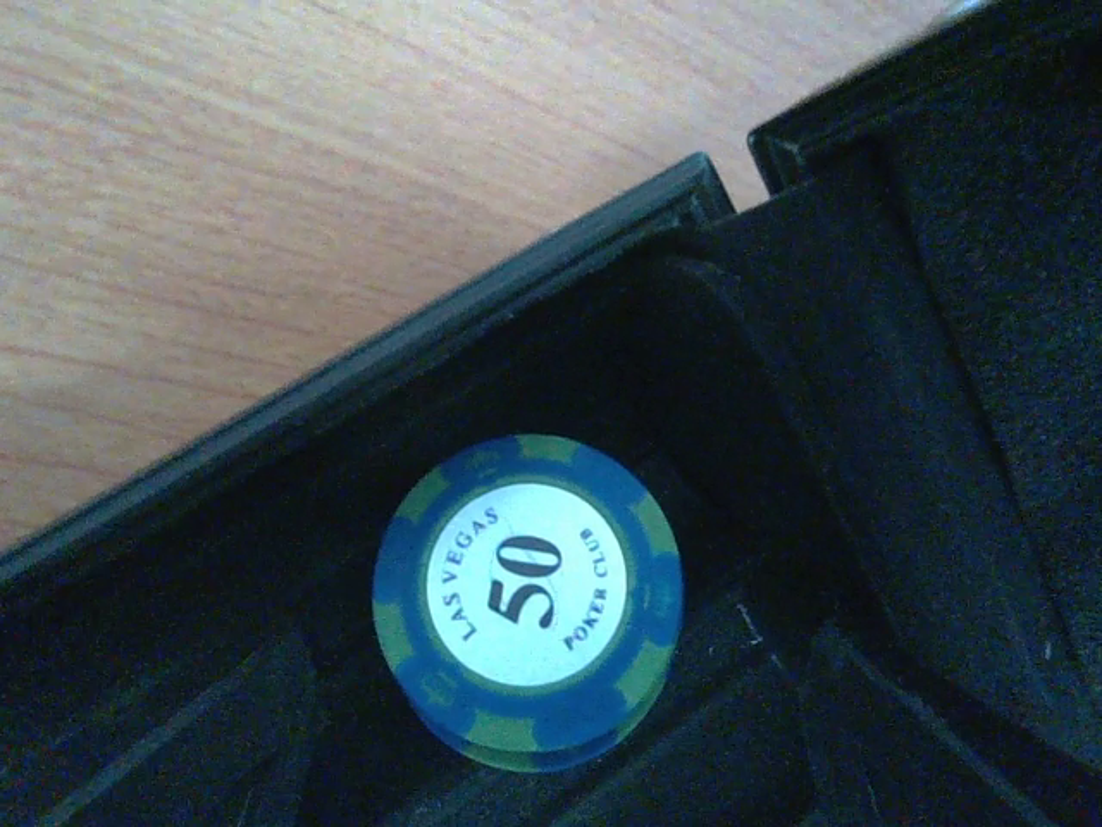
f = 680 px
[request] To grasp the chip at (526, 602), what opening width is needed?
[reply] 1.6 in
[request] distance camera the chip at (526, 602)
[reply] Roughly 3.4 in.
